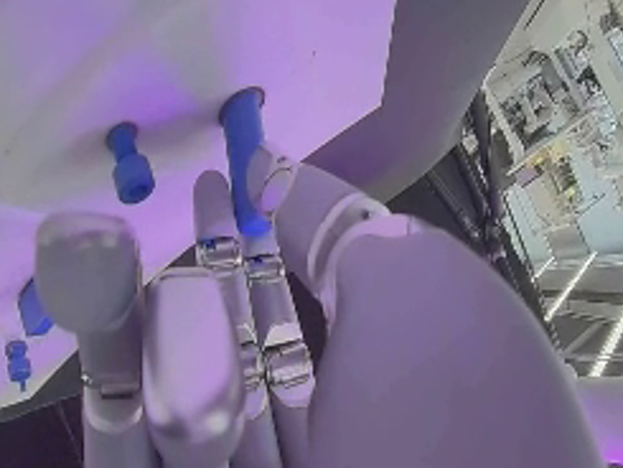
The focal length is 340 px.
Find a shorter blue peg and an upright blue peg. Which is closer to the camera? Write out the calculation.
Shorter blue peg: pixel (133, 164), depth: about 9.5 cm
Upright blue peg: pixel (242, 151), depth: about 12.5 cm
Comparison: 9.5 < 12.5
Answer: shorter blue peg
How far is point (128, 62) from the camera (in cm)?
8.0
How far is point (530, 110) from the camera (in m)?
3.012
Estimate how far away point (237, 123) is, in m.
0.123
